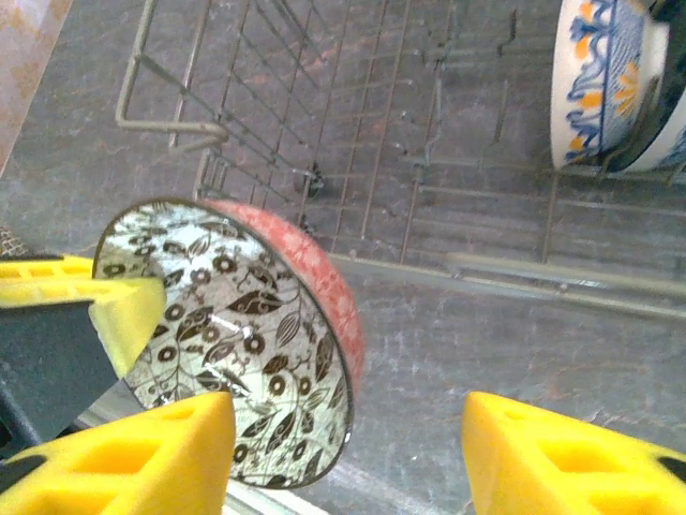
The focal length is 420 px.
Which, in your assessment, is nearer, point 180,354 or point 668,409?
point 180,354

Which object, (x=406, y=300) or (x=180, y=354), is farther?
(x=406, y=300)

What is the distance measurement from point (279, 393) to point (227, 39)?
0.472 meters

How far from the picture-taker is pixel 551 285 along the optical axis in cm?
34.1

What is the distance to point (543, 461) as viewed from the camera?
0.064 metres

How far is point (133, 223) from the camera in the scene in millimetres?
147

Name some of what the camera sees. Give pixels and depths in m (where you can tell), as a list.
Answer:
- dish rack [173,119]
- rack floor [323,97]: 0.450 m

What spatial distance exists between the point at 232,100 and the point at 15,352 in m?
0.420

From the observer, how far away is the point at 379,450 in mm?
363

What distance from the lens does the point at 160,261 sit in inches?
6.84

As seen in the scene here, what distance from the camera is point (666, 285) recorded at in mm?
318

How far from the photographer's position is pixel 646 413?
1.005 feet

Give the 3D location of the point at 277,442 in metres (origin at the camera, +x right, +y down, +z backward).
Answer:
(-0.030, 0.080, -0.177)

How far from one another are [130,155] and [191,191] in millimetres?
116

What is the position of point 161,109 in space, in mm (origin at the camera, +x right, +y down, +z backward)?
(-234, -181, -524)

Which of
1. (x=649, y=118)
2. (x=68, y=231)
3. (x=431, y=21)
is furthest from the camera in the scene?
(x=68, y=231)

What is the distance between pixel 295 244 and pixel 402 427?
283mm

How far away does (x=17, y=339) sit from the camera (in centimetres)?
12.7
